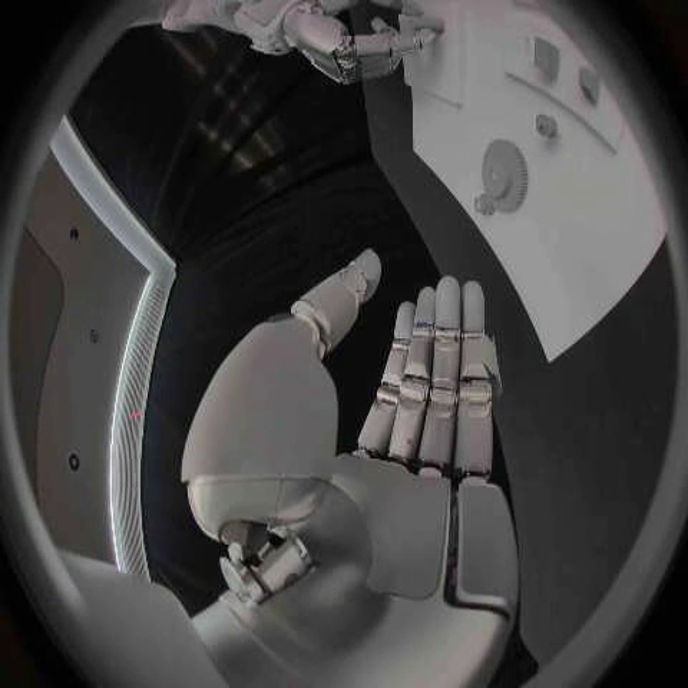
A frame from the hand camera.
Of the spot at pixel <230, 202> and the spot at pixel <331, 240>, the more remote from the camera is the spot at pixel <230, 202>.
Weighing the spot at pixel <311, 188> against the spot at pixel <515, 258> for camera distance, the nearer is the spot at pixel <515, 258>.
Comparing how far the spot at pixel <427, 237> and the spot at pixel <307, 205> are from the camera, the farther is the spot at pixel <307, 205>.
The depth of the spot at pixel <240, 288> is 106 centimeters.
